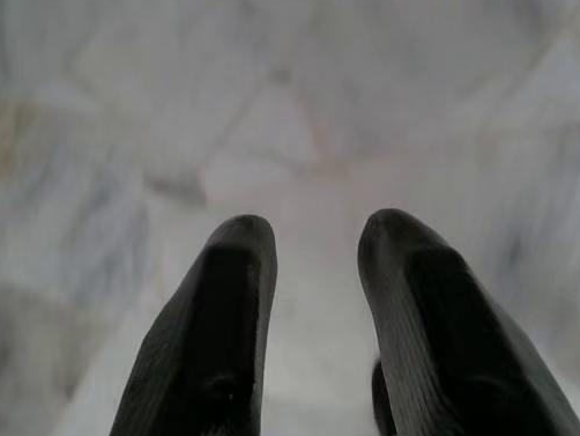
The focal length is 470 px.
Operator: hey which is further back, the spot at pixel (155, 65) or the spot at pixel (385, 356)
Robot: the spot at pixel (155, 65)
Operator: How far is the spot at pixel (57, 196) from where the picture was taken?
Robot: approximately 816 mm
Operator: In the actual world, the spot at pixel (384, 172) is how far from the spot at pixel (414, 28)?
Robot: approximately 252 mm
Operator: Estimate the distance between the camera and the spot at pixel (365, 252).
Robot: approximately 98 mm
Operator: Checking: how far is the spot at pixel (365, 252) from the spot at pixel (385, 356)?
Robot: approximately 23 mm
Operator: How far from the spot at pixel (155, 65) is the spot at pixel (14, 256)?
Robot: approximately 422 mm
